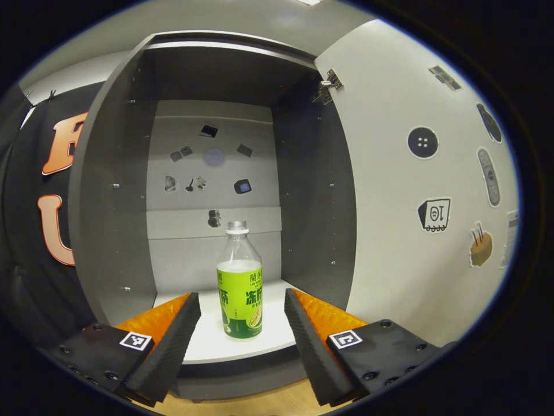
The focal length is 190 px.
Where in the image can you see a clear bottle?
(241, 283)

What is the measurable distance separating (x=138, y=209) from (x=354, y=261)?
41.4 cm

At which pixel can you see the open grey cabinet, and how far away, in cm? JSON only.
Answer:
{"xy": [115, 190], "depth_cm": 17.5}

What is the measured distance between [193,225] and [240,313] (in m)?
0.271

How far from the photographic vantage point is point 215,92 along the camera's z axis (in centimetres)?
39.8

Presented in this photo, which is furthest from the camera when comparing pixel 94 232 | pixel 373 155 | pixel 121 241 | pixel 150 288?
pixel 150 288

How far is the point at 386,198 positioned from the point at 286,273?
344 millimetres

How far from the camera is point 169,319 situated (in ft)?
0.277

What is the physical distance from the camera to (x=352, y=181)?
0.288m

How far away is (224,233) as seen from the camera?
1.409ft

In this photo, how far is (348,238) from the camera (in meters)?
0.297

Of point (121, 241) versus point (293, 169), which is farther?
point (293, 169)

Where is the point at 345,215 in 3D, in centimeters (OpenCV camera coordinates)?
(12.1, 1.4, 30.5)

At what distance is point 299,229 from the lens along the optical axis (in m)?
0.429

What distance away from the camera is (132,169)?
0.807ft

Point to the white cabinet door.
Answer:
[421, 190]

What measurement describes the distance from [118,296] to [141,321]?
131 millimetres

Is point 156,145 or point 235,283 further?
point 156,145

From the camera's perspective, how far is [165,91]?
0.333 metres

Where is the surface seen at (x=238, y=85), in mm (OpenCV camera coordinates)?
(-80, -364, 377)

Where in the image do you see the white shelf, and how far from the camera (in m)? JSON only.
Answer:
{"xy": [270, 340], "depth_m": 0.212}
